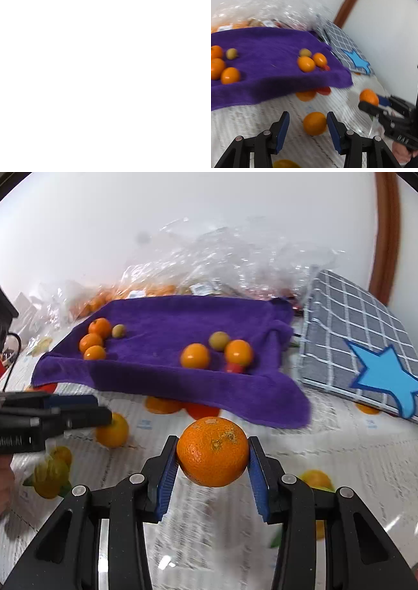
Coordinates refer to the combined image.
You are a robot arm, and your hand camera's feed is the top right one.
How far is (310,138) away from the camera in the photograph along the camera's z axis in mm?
124

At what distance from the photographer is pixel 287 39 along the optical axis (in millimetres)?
272

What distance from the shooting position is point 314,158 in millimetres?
105

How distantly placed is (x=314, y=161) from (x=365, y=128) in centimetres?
13.1

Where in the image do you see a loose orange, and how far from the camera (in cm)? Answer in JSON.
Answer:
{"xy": [315, 123], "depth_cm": 10.6}

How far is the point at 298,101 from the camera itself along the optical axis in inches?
6.27

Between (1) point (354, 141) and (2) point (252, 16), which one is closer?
(1) point (354, 141)

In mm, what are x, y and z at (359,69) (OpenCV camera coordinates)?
(158, -51, 317)

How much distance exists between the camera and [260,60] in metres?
0.17

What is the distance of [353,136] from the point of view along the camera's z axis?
0.218ft

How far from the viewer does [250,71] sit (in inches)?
5.77

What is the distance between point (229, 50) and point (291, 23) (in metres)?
0.25

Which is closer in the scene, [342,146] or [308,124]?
[342,146]

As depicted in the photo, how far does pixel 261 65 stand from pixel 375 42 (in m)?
0.60

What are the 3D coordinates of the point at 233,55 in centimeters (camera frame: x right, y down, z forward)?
(-15.6, -5.8, 13.6)

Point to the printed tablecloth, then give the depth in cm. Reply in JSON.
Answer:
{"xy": [245, 121], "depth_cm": 9.9}

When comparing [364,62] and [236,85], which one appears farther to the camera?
[364,62]

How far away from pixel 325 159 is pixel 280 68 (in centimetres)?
17.8

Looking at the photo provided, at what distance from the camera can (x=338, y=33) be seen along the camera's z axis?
0.42m
